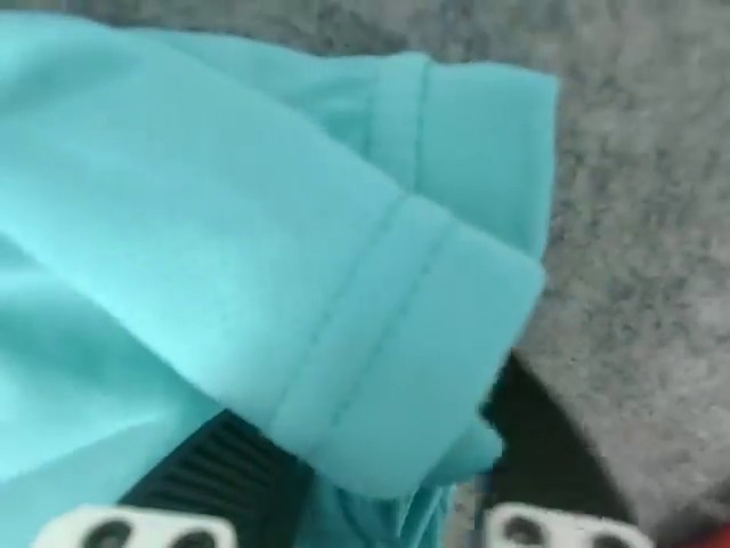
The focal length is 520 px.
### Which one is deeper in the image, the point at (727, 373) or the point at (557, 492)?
point at (727, 373)

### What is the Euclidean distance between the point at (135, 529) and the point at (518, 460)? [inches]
2.4

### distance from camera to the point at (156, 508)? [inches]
3.1

